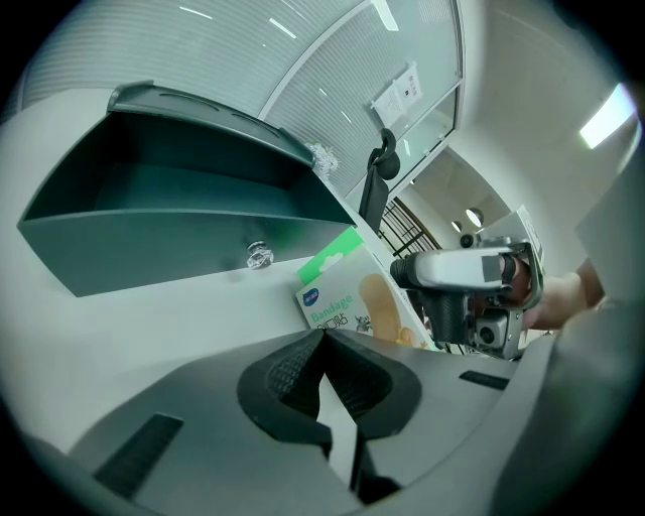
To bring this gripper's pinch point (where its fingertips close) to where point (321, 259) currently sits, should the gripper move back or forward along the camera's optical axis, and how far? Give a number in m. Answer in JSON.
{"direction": "forward", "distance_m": 0.021}

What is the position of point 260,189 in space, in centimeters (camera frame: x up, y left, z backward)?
(9.3, 8.4, -19.1)

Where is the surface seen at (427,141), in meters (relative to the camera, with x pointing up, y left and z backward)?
(1.490, -1.367, -1.426)

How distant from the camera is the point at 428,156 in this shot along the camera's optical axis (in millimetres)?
1680

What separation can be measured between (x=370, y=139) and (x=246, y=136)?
4.233 feet

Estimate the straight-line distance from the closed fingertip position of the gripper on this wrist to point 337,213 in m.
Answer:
0.14

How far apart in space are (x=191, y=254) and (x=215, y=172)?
0.14 meters

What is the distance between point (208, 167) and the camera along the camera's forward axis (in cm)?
13.4

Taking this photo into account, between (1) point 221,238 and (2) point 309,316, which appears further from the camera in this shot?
(2) point 309,316

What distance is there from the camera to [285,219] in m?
0.09

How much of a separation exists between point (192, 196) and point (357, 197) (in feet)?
5.85

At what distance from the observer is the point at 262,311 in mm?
103

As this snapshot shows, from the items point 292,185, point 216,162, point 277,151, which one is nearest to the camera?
point 216,162

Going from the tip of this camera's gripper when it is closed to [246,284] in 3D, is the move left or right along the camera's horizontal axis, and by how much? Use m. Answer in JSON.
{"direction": "left", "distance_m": 0.065}

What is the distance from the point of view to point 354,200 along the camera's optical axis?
5.602ft

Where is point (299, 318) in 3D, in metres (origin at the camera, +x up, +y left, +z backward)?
(-0.052, 0.018, -0.121)

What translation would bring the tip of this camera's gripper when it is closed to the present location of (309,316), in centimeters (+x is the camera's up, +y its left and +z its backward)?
(0.4, 1.8, -1.0)

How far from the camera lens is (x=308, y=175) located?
210mm

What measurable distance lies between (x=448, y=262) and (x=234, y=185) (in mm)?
224

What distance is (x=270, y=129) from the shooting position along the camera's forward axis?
21.1 cm

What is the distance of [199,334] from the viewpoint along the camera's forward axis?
0.225ft

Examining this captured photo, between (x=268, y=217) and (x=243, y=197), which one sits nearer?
(x=268, y=217)

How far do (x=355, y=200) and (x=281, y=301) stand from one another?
1800mm

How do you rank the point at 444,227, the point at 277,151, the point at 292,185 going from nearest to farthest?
1. the point at 277,151
2. the point at 292,185
3. the point at 444,227

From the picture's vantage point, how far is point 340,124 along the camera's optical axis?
2.547 feet

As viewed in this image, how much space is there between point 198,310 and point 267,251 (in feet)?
0.19

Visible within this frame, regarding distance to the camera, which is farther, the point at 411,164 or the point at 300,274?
the point at 411,164
